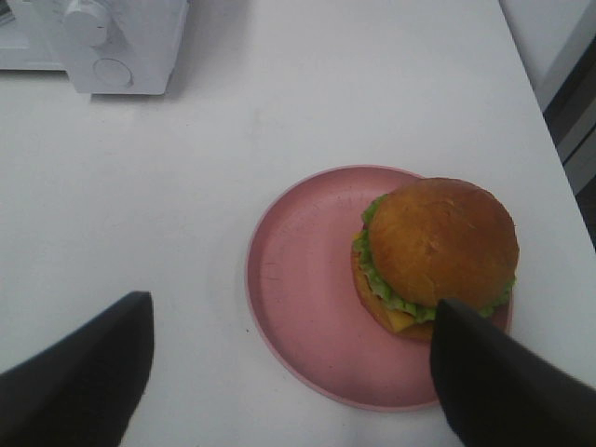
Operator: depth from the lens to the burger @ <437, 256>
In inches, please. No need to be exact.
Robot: Somewhere near 12 in.
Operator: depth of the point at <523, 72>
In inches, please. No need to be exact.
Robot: Somewhere near 21 in.
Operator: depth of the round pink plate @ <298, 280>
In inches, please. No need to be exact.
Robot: Somewhere near 15 in.
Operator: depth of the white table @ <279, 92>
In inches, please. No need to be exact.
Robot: Somewhere near 20 in.
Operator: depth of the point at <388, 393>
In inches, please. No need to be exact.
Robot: Somewhere near 13 in.
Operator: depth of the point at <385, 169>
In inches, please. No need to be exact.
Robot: Somewhere near 17 in.
